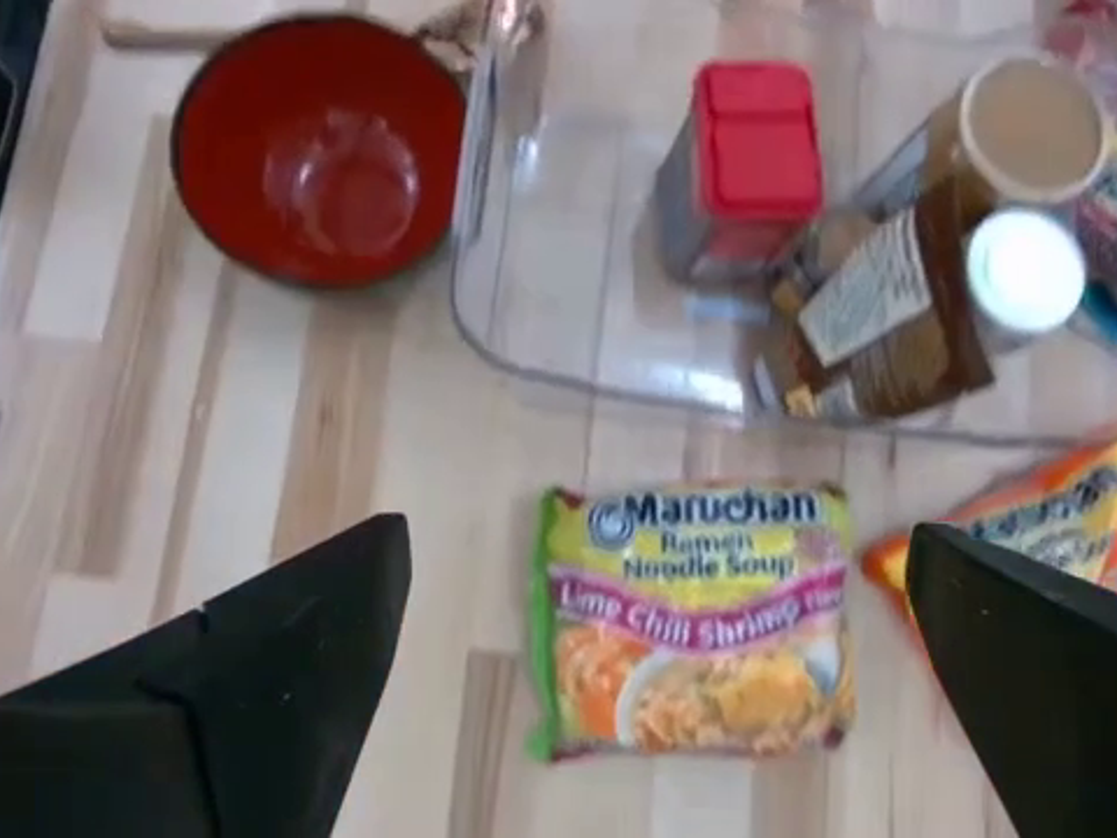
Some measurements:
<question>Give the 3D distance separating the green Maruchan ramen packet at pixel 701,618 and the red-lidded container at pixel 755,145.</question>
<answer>The real-world distance between the green Maruchan ramen packet at pixel 701,618 and the red-lidded container at pixel 755,145 is approximately 7.4 inches.</answer>
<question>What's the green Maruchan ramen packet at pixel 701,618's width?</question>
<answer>The estimated width of the green Maruchan ramen packet at pixel 701,618 is 5.0 inches.</answer>
